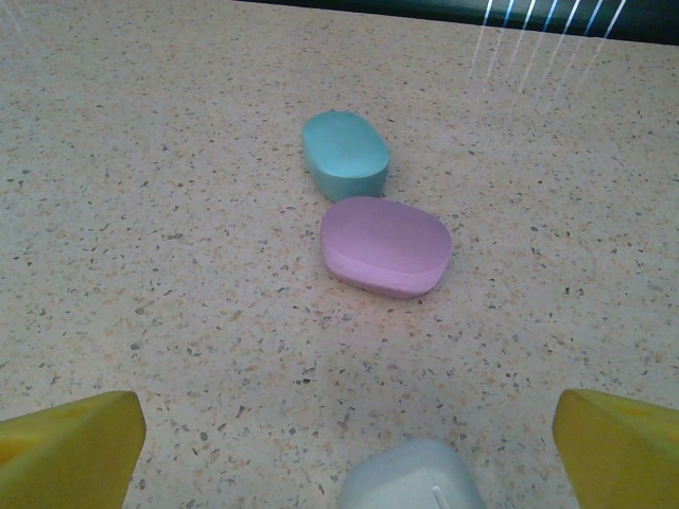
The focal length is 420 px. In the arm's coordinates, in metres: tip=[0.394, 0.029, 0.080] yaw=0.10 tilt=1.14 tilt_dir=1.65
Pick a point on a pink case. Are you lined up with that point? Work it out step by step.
Pink case: at (386, 244)
Where the gripper would land if it went straight down: (338, 479)
Error right in the image ≈ 0.020 m
Error up in the image ≈ 0.086 m
Image right, in the arm's axes = (cos(yaw), sin(yaw)) = (cos(0.10), sin(0.10)) = (0.995, 0.100)
Image up, in the arm's axes = (-sin(yaw), cos(yaw)) = (-0.100, 0.995)
Move = error right * image right + error up * image up = 0.020 * (0.995, 0.100) + 0.086 * (-0.100, 0.995) = (0.011, 0.088) m
Goal = tip + move = (0.394, 0.029) + (0.011, 0.088) = (0.405, 0.117) m
Length of the move = sqrt(0.011^2 + 0.088^2) = 0.089 m
Lined up (within 0.02 m)? 0.089 >= 0.02, so no
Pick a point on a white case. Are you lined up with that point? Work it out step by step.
White case: at (410, 480)
Where the gripper would land if it went straight down: (338, 479)
Error right in the image ≈ 0.025 m
Error up in the image ≈ -0.001 m
Image right, in the arm's axes = (cos(yaw), sin(yaw)) = (cos(0.10), sin(0.10)) = (0.995, 0.100)
Image up, in the arm's axes = (-sin(yaw), cos(yaw)) = (-0.100, 0.995)
Move = error right * image right + error up * image up = 0.025 * (0.995, 0.100) + (-0.001) * (-0.100, 0.995) = (0.025, 0.002) m
Goal = tip + move = (0.394, 0.029) + (0.025, 0.002) = (0.419, 0.031) m
Length of the move = sqrt(0.025^2 + 0.002^2) = 0.025 m
Lined up (within 0.02 m)? 0.025 >= 0.02, so no
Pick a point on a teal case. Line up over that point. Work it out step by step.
Teal case: at (345, 154)
Where the gripper would land if it went straight down: (338, 479)
Error right in the image ≈ 0.003 m
Error up in the image ≈ 0.147 m
Image right, in the arm's axes = (cos(yaw), sin(yaw)) = (cos(0.10), sin(0.10)) = (0.995, 0.100)
Image up, in the arm's axes = (-sin(yaw), cos(yaw)) = (-0.100, 0.995)
Move = error right * image right + error up * image up = 0.003 * (0.995, 0.100) + 0.147 * (-0.100, 0.995) = (-0.012, 0.147) m
Goal = tip + move = (0.394, 0.029) + (-0.012, 0.147) = (0.382, 0.176) m
Length of the move = sqrt((-0.012)^2 + 0.147^2) = 0.147 m
Lined up before moving (within 0.02 m)? 0.147 >= 0.02, so no
